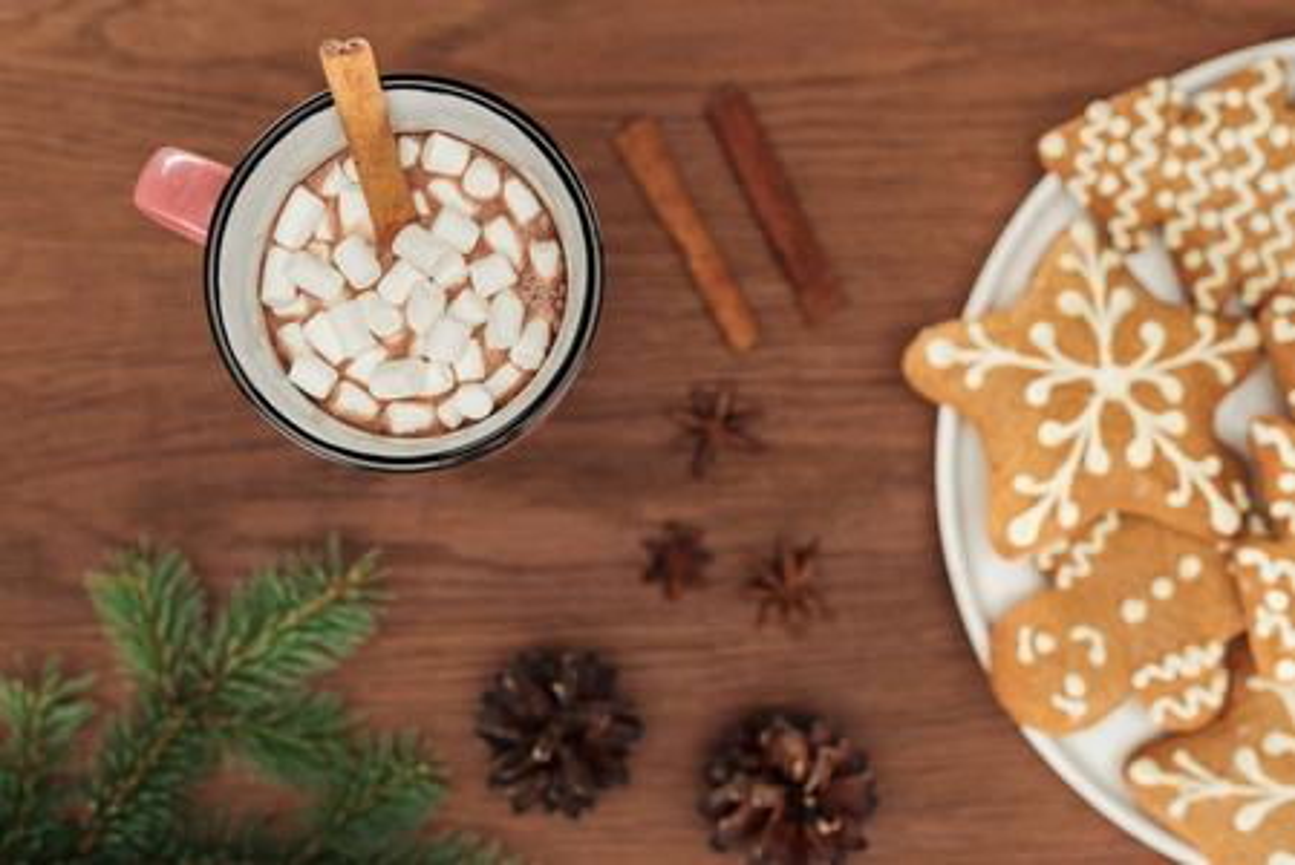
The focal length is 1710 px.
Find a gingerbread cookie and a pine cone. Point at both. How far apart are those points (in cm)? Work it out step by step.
Gingerbread cookie: pixel (1091, 399), depth ≈ 44.7 cm
Pine cone: pixel (558, 730), depth ≈ 44.7 cm
Difference in the image plane ≈ 16.4 cm
Depth difference = 44.7 - 44.7 = 0.0 cm
Total distance = √(difference in the image plane² + depth difference²) = √(16.4² + 0.0²) = 16.4 cm
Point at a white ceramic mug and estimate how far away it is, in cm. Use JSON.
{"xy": [252, 220], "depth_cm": 40.2}
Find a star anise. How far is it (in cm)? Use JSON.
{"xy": [713, 425], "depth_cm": 45.4}
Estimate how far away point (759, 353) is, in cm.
45.9
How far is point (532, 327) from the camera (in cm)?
40.3
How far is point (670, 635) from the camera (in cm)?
46.2
